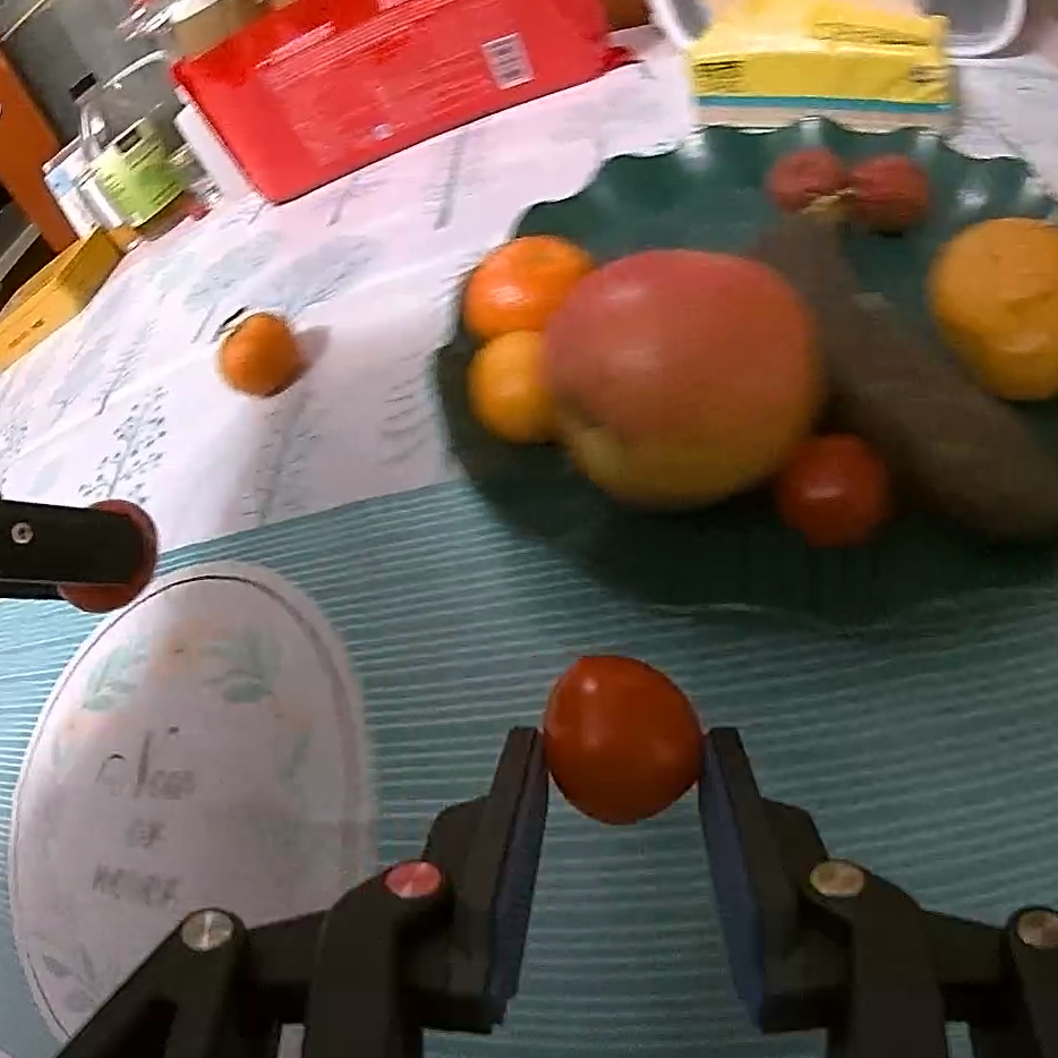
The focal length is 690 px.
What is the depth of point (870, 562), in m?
0.15
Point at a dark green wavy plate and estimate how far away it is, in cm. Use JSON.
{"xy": [619, 568], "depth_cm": 15.7}
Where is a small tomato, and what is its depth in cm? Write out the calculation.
Pixel: (833, 487)
Opposite edges: (793, 456), (879, 528)
Apparent span = sqrt((879 - 793)^2 + (528 - 456)^2) = 112 px
Physical span ≈ 2.6 cm
Distance = focal length * physical span / apparent span = 690 * 2.6 / 112 = 16.0 cm
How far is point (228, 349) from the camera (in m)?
0.26
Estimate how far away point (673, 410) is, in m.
0.14
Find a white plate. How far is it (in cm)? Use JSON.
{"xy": [87, 807], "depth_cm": 19.2}
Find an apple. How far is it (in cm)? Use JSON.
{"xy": [682, 370], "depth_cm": 14.1}
